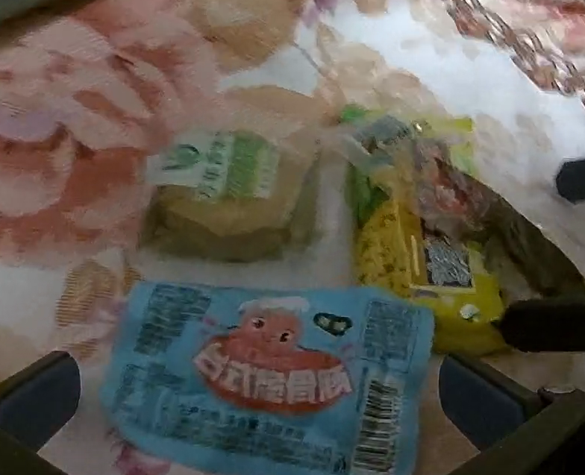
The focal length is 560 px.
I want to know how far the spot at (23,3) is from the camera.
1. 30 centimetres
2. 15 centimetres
2.
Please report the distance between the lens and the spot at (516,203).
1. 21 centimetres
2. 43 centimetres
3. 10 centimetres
1.
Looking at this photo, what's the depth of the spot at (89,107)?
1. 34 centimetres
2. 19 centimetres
2.
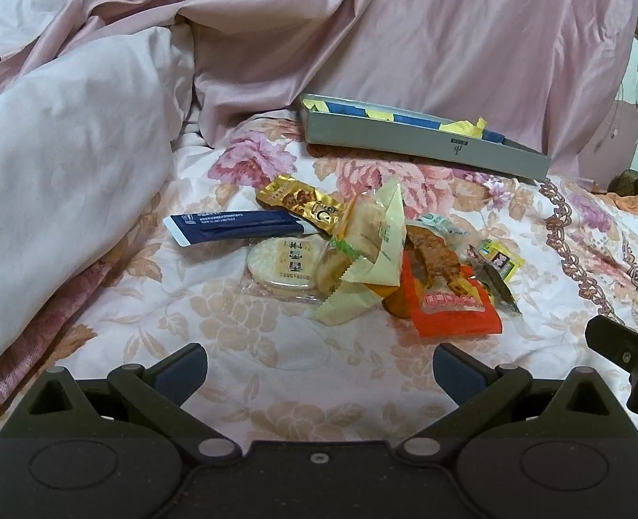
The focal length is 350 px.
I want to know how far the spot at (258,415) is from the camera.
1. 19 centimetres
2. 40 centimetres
1.
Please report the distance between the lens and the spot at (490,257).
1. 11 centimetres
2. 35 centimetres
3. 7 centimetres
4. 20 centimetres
2.
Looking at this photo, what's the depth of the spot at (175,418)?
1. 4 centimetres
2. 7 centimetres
2.
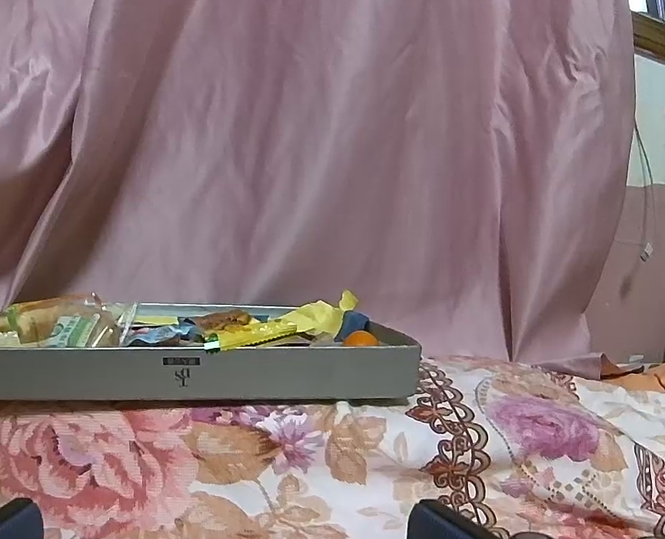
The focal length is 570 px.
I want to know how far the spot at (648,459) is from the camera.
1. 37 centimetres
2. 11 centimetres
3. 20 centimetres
1.
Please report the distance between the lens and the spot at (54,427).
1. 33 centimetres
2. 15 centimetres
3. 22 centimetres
1.
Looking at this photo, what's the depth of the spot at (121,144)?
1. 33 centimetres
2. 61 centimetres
2.
